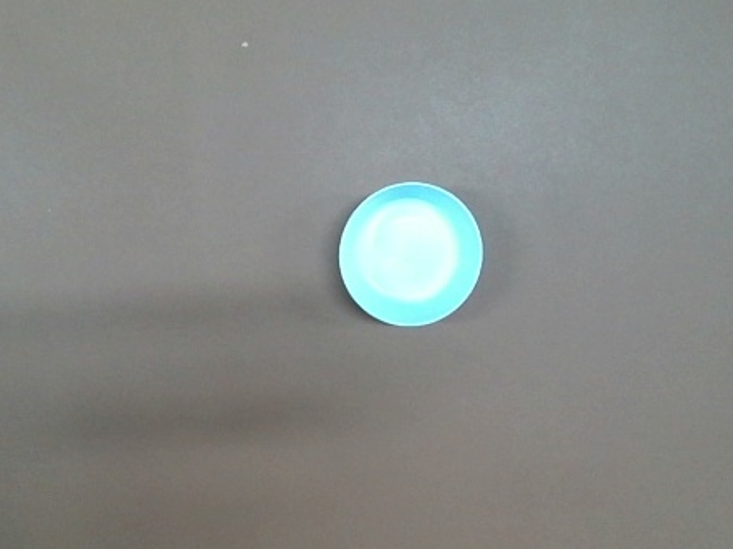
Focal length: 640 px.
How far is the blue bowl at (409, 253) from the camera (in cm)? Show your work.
Real size ≈ 12.4 cm
Edge pixels: (411, 182), (411, 324)
Apparent size = 324 - 182 = 142 px
Depth = focal length × real size / apparent size = 640 × 12.4 / 142 = 55.9 cm
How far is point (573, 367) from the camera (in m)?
0.60
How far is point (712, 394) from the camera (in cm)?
60.0
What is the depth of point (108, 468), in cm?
65.0
